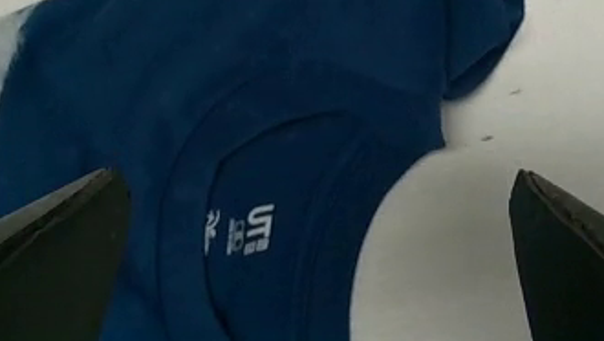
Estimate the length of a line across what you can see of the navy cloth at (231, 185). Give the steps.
True span ~ 16.9 cm
Opposite edges: (0, 97), (362, 236)
Span in the image = sqrt((362 - 0)**2 + (236 - 97)**2) = 388 px
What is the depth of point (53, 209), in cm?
11.6
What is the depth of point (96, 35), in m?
0.301
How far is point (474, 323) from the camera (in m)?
0.296
